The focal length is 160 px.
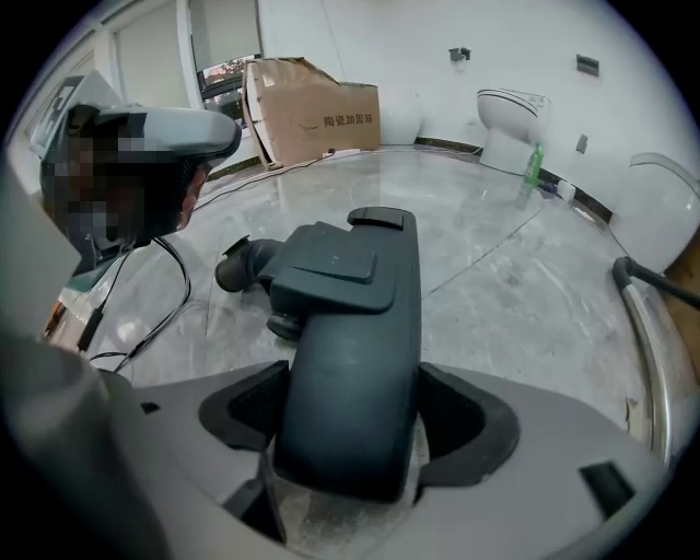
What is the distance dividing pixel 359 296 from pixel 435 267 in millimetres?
117

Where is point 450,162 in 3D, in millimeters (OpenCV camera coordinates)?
(493, -598, 655)

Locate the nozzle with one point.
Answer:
(350,329)

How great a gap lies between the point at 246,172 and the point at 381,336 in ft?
5.173

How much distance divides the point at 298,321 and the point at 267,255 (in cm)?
6.6

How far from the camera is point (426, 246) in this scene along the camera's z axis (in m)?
0.192

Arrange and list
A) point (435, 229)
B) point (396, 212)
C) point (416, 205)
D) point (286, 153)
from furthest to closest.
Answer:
point (286, 153)
point (416, 205)
point (435, 229)
point (396, 212)

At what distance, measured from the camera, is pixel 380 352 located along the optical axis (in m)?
0.074

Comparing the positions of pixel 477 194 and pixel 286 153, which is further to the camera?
pixel 286 153

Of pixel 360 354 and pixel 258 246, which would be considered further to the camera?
pixel 258 246

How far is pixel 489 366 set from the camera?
9.2 centimetres

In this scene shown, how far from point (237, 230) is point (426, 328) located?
36.1 centimetres

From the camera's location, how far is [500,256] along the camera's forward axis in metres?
0.170

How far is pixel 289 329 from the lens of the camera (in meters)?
0.106

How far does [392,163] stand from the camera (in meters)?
0.590

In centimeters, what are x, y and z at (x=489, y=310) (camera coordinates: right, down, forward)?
(12.4, 2.6, 12.3)

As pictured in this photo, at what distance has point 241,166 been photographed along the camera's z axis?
1.385 metres

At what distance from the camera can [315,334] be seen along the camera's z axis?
85 millimetres
